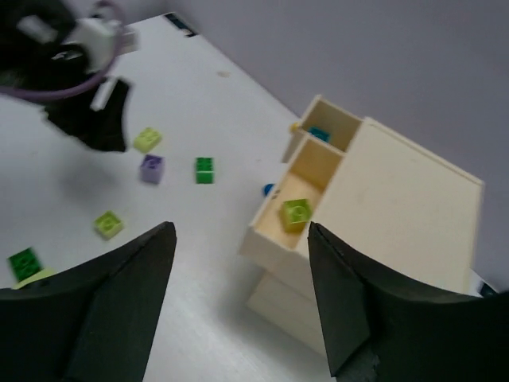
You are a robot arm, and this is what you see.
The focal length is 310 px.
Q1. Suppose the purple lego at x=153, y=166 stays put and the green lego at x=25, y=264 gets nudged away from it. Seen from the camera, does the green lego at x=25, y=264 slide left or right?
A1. left

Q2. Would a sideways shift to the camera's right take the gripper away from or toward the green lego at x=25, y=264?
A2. away from

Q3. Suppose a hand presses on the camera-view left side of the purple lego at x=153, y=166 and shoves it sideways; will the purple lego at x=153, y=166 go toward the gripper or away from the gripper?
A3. toward the gripper

